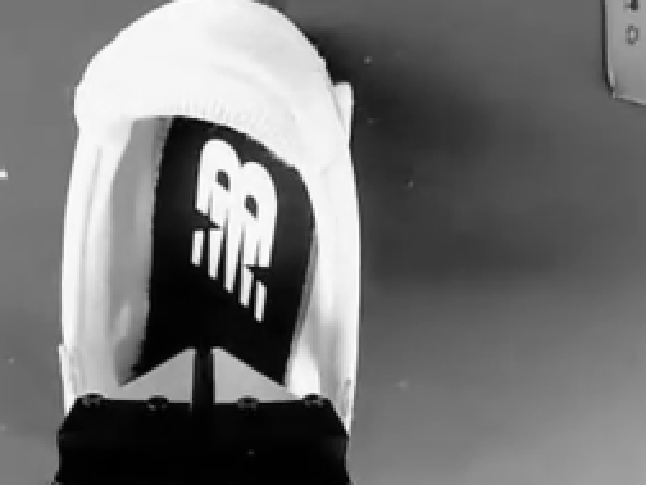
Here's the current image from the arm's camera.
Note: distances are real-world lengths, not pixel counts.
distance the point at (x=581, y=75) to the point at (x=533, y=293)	0.110 metres
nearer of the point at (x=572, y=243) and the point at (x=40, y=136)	the point at (x=40, y=136)
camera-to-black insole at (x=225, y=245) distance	0.152 metres
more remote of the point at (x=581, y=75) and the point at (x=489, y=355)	the point at (x=489, y=355)
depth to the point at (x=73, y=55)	0.157 metres
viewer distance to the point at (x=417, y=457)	0.246 metres
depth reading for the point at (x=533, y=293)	0.224 metres
